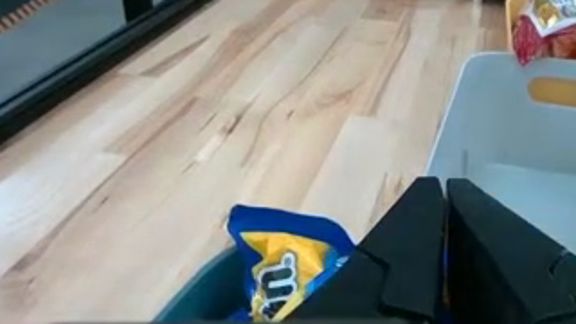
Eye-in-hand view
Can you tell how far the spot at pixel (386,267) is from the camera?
I'd say 2.8 inches.
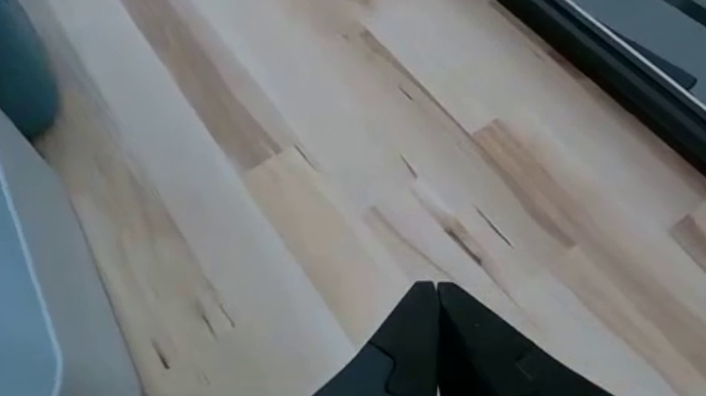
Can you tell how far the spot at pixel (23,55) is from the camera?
I'd say 11.5 inches.
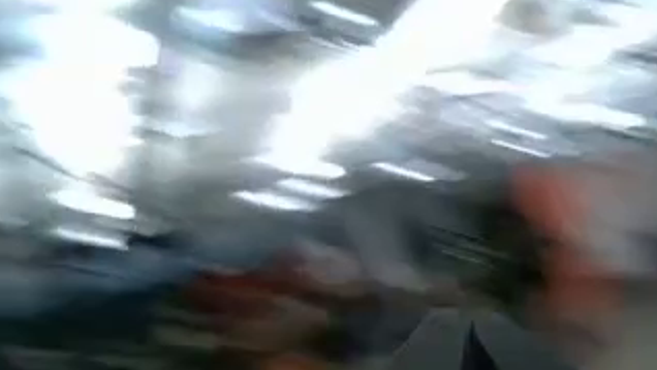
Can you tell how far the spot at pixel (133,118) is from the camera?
I'd say 151.6 inches.
